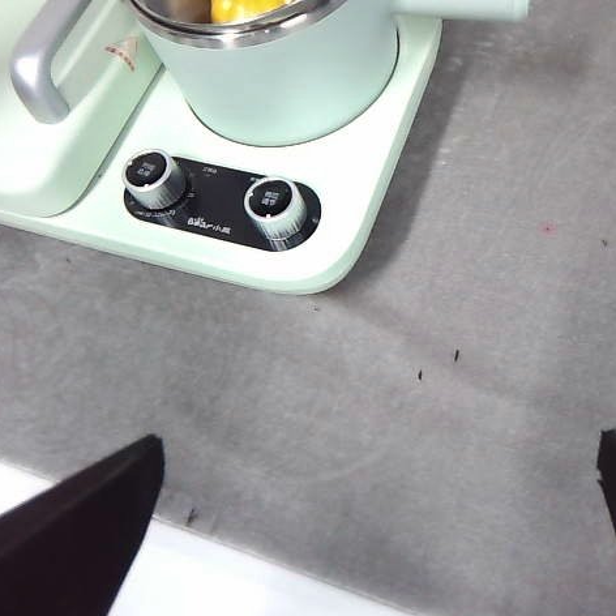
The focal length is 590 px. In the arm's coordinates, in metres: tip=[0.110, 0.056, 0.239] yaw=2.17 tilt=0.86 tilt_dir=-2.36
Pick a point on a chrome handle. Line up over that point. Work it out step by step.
Chrome handle: pixel (34, 52)
Spot straight below the gripper: (463, 551)
Error right in the picture ≈ -0.228 m
Error up in the picture ≈ 0.267 m
Picture right, in the arm's axes = (cos(yaw), sin(yaw)) = (cos(2.17), sin(2.17)) = (-0.564, 0.826)
Picture up, in the arm's axes = (-sin(yaw), cos(yaw)) = (-0.826, -0.564)
Move = error right × picture right + error up × picture up = -0.228 × (-0.564, 0.826) + 0.267 × (-0.826, -0.564) = (-0.092, -0.339) m
Goal = tip + move = (0.110, 0.056) + (-0.092, -0.339) = (0.018, -0.283) m
Length of the move = √((-0.092)² + (-0.339)²) = 0.351 m
Lined up already (within 0.02 m)? 0.351 ≥ 0.02, so no
